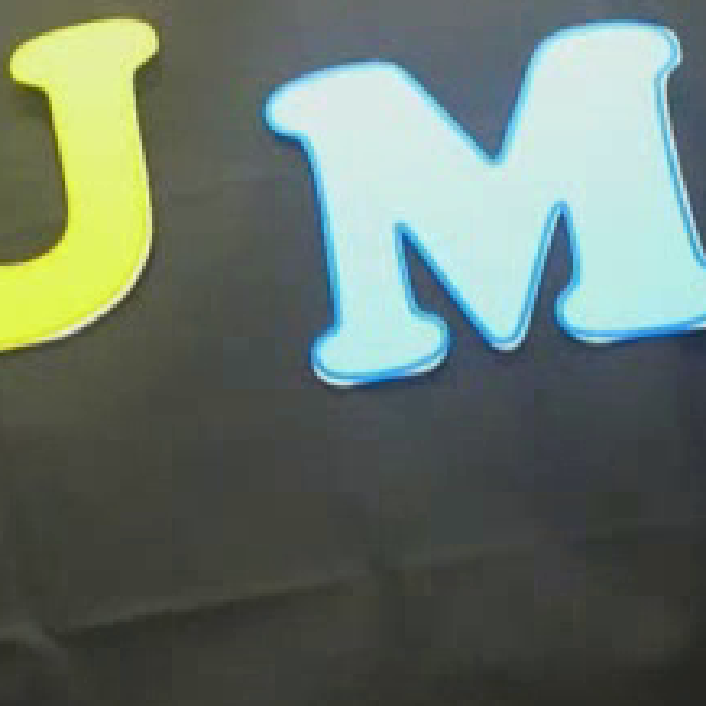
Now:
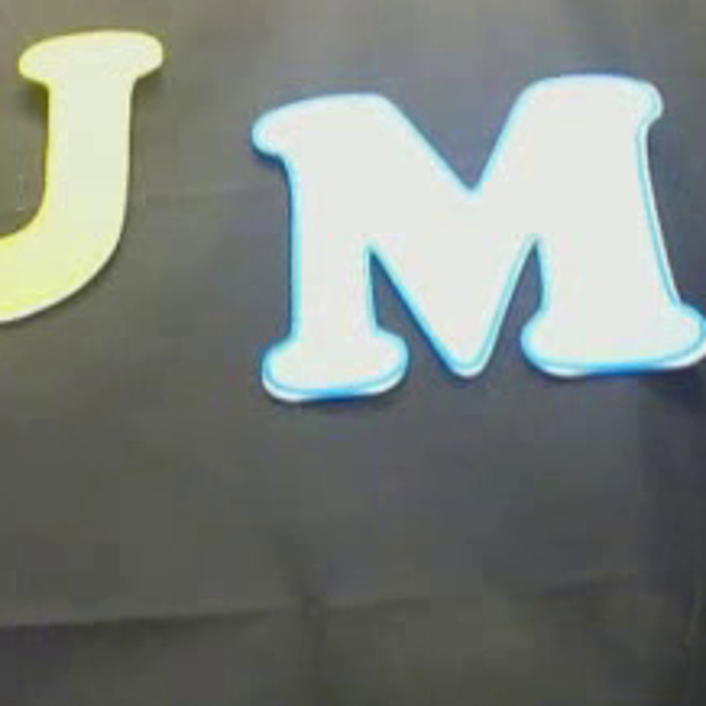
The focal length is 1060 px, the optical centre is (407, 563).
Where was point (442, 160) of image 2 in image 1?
[461, 129]
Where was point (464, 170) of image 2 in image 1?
[485, 138]
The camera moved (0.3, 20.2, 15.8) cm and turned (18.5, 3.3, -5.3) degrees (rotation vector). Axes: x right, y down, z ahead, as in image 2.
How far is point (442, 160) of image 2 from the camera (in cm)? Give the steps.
Same point in image 1: (461, 129)
Lens distortion: too large to triangulate
Depth: about 75.5 cm
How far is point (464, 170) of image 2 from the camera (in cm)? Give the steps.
Same point in image 1: (485, 138)
Lens distortion: too large to triangulate
Depth: about 75.5 cm
